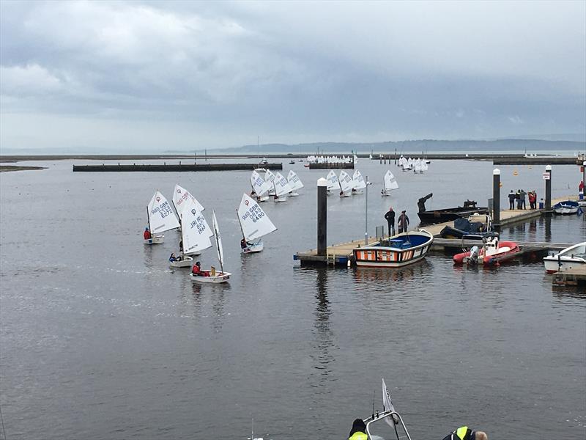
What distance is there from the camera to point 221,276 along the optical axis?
4275 cm

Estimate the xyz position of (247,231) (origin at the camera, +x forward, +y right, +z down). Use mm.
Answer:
(55719, -3420, 848)

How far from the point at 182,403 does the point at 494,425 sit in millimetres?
9792

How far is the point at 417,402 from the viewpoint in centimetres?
2373

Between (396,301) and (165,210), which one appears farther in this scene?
(165,210)

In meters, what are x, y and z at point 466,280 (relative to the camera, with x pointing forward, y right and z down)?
(42.06, 9.77, 3.41)

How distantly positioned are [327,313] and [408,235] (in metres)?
15.8

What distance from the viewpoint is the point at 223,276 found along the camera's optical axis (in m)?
42.8

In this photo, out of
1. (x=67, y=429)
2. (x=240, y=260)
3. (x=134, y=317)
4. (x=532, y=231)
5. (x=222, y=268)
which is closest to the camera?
(x=67, y=429)

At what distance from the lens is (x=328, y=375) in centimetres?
2631

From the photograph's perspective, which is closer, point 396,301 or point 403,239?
point 396,301

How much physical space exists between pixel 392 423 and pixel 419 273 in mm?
27423

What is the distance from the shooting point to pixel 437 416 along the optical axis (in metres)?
22.6

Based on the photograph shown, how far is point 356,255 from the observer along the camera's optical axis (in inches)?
1804

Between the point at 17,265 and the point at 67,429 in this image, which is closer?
the point at 67,429

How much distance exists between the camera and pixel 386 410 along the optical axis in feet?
56.5

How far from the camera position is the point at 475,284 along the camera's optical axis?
4103 centimetres

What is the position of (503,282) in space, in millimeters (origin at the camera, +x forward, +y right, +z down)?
(41188, 11631, 3459)

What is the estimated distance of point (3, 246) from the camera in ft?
212

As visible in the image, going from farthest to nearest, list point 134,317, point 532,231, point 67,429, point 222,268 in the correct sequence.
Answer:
point 532,231, point 222,268, point 134,317, point 67,429

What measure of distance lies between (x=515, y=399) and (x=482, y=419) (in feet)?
6.67

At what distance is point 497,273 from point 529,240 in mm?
13190

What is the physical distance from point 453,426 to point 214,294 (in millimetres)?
20896
